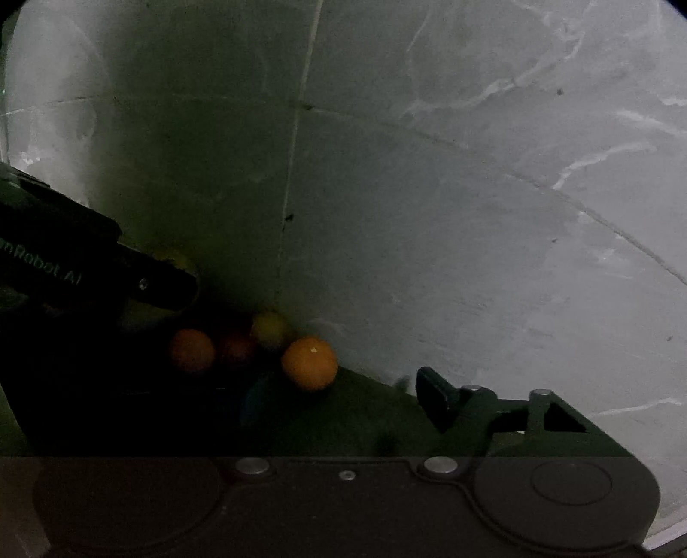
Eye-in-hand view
the spot at pixel x=383, y=426 depth (from camera) ... 18 cm
the spot at pixel x=601, y=360 depth (from camera) ... 15 cm
the spot at pixel x=491, y=220 depth (from camera) ... 13 cm
the spot at pixel x=463, y=294 depth (from camera) ... 16 cm
the spot at pixel x=348, y=361 depth (from camera) ... 21 cm
the spot at pixel x=244, y=279 depth (from camera) ... 20 cm
